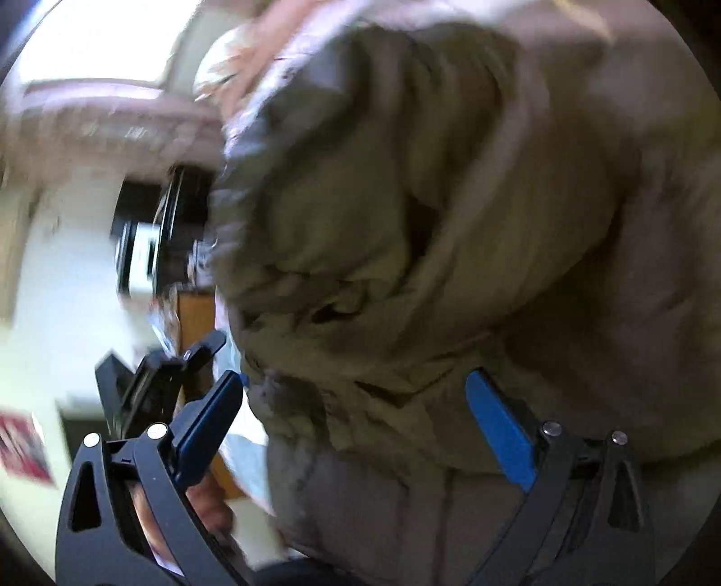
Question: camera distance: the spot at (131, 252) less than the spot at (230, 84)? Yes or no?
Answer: No

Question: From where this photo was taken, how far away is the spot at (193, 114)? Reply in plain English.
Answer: Its depth is about 1.08 meters.

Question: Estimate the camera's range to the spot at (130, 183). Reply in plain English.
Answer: 1.37 meters from the camera.

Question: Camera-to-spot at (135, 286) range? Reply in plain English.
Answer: Estimated at 1.24 meters.

